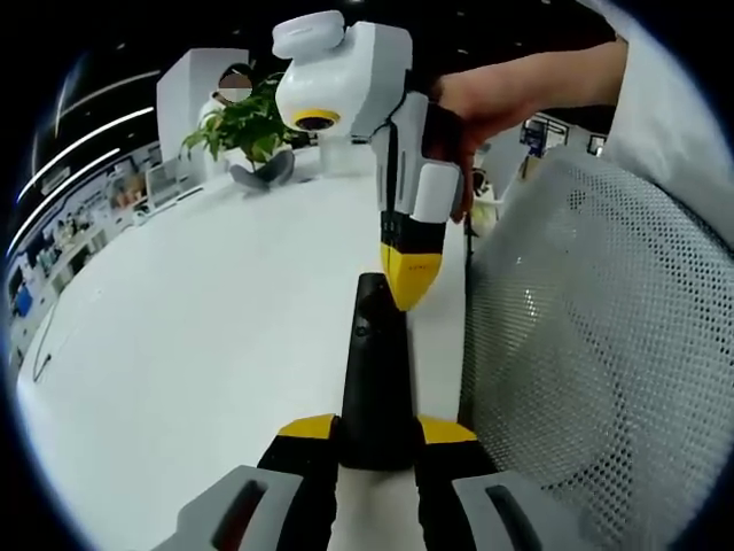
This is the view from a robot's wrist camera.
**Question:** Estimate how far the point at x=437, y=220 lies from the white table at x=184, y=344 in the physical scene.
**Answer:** 8.7 inches

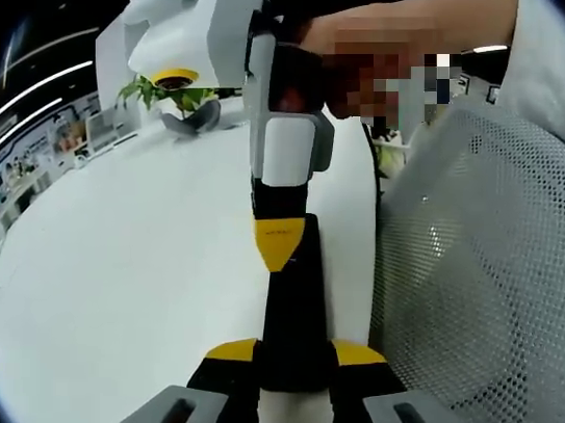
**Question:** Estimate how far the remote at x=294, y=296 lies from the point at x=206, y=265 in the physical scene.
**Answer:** 3.3 inches

